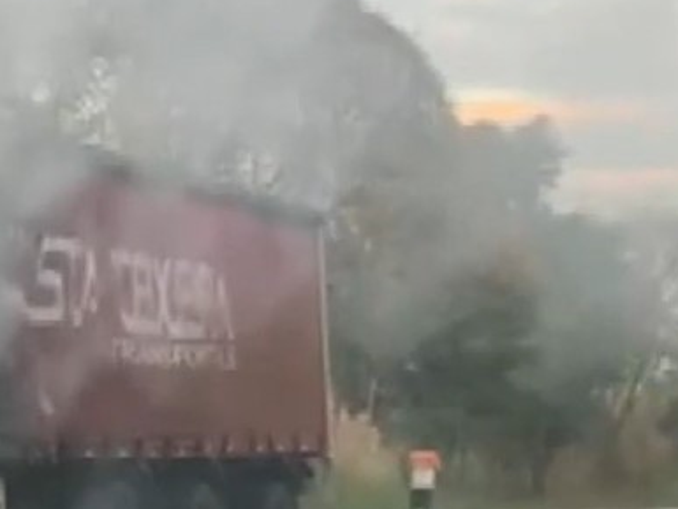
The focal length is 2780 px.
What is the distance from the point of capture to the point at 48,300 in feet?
72.0

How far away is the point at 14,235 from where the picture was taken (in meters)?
21.4

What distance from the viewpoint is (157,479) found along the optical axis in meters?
25.2

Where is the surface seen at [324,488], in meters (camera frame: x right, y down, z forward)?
(-0.17, 2.75, 32.81)

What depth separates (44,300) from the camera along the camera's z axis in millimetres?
21881

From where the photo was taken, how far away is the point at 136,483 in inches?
968

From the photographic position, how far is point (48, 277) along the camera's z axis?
21988mm

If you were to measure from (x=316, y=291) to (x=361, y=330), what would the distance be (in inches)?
317

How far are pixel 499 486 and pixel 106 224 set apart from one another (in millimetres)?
30669

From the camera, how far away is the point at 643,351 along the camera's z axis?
59.5 meters

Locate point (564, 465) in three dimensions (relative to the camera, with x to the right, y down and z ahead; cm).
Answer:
(455, 428, 5698)

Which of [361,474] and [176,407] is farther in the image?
[361,474]

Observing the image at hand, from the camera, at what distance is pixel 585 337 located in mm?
50394

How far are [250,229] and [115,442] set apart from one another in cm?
423

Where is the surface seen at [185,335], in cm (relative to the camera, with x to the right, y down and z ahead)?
(-140, 74, 2536)

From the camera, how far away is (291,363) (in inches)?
1114

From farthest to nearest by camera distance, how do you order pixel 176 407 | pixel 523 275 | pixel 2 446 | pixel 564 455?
pixel 564 455 > pixel 523 275 > pixel 176 407 > pixel 2 446

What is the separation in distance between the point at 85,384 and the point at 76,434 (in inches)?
17.3

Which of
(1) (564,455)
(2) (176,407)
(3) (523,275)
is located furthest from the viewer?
(1) (564,455)

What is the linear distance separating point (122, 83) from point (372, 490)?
22.3 m

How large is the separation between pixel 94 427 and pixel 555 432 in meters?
31.3

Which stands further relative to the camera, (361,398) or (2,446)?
(361,398)
